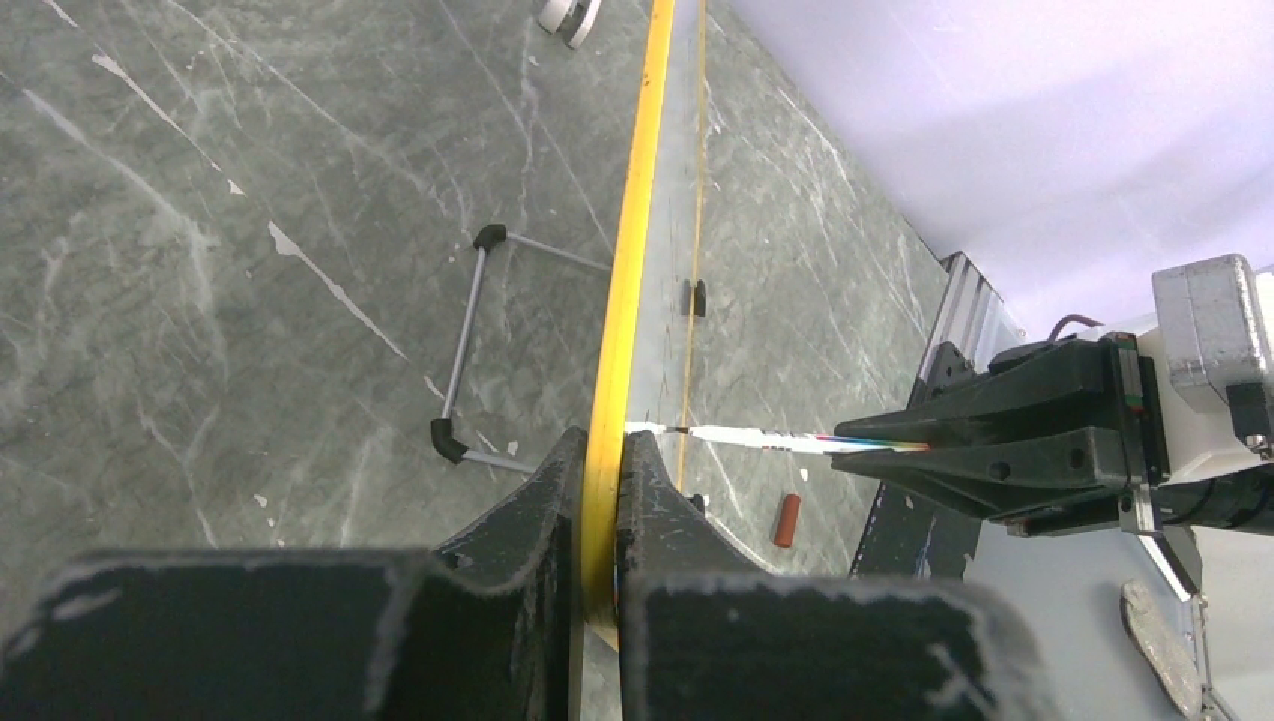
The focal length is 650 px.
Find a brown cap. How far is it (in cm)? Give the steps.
Position in the image: (787, 520)
Edges: (781, 547), (792, 493)
Apparent size = sqrt((792 - 781)**2 + (547 - 493)**2) = 55 px
Physical size ~ 4.1 cm
Distance = focal length * physical size / apparent size = 650 * 4.1 / 55 = 48.5 cm
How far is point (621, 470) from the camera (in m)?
0.115
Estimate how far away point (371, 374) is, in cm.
33.7
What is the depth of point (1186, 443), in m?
0.228
